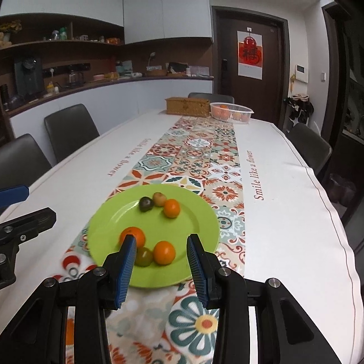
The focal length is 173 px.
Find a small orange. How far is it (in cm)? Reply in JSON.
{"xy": [172, 207], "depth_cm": 29.6}
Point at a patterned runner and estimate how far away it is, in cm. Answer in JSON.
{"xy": [203, 150], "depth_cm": 53.7}
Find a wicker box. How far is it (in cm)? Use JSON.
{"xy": [187, 107], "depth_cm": 91.2}
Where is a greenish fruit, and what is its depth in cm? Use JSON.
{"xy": [143, 256], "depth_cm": 22.5}
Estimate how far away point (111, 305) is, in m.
0.06
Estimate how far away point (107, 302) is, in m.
0.06
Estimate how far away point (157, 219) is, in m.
0.31
